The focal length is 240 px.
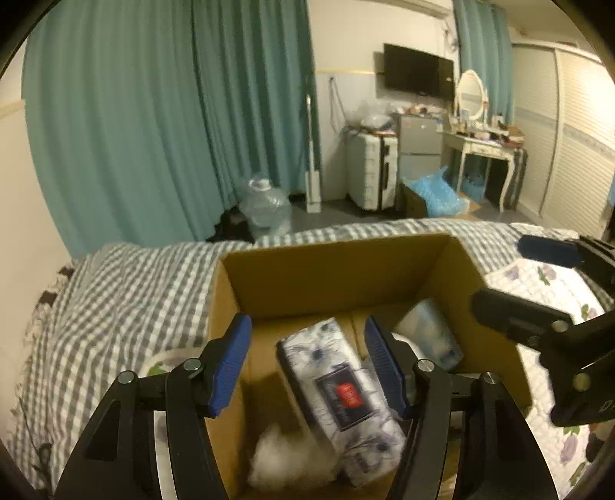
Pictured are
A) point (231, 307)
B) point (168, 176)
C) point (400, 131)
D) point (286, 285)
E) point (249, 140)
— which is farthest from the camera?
point (249, 140)

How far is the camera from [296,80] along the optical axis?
1.49 metres

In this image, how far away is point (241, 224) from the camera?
1664 mm

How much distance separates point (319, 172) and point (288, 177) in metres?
0.27

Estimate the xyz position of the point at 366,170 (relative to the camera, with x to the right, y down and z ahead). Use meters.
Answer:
(0.421, -0.605, 1.516)

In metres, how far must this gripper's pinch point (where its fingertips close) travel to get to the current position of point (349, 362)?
0.04

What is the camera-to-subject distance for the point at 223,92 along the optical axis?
4.711ft

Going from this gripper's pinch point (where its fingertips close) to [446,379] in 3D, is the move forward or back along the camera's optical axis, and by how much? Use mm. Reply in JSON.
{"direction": "back", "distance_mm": 69}

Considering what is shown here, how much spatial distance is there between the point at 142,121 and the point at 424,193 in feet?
5.28

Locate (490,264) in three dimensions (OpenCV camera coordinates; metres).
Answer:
(0.303, 0.010, 0.301)

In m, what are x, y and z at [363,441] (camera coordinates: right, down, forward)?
(0.034, 0.106, 0.103)

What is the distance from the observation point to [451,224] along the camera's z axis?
1.230 feet

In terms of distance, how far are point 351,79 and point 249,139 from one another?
962 mm

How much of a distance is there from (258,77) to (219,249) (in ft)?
5.72

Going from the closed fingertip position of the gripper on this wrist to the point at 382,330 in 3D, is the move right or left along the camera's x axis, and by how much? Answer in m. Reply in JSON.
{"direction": "right", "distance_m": 0.033}

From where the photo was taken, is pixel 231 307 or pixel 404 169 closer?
pixel 231 307

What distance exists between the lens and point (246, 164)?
6.014 feet

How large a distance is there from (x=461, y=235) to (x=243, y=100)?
1.84 metres

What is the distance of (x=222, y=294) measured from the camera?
0.549 feet

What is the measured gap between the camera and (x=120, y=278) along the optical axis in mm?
327

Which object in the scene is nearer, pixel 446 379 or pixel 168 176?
pixel 446 379

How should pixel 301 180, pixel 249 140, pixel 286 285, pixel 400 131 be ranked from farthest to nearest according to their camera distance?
pixel 301 180
pixel 249 140
pixel 400 131
pixel 286 285

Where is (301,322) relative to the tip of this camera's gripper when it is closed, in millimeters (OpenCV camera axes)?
(-3, 33, 115)

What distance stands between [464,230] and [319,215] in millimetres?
1533

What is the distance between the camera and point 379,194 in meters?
1.63

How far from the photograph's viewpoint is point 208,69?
127.1 cm
